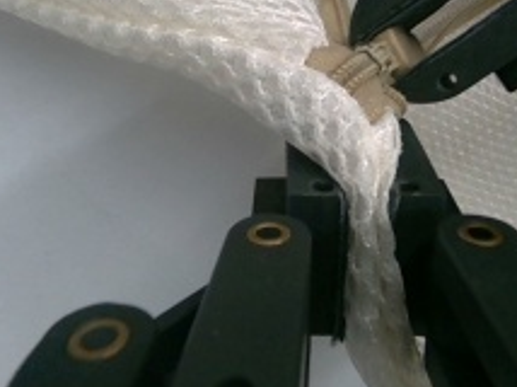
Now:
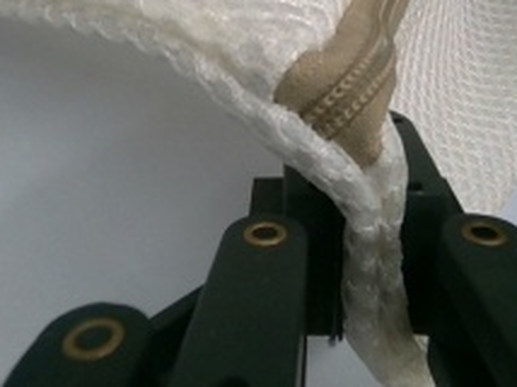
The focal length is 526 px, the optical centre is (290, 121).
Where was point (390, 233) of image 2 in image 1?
moved
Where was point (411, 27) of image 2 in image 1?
hidden
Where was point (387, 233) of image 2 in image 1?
moved
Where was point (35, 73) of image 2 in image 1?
[163, 80]
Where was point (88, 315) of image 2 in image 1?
on the gripper
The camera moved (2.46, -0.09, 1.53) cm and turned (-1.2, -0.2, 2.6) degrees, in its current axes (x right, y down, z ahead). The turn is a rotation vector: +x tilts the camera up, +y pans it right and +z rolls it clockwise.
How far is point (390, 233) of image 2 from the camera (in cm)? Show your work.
Match in image 1: it moved, so can't triangulate
Depth by eye ≈ 7.7 cm
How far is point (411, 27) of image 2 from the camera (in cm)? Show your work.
Match in image 1: hidden, so can't triangulate
Depth by eye ≈ 13.7 cm
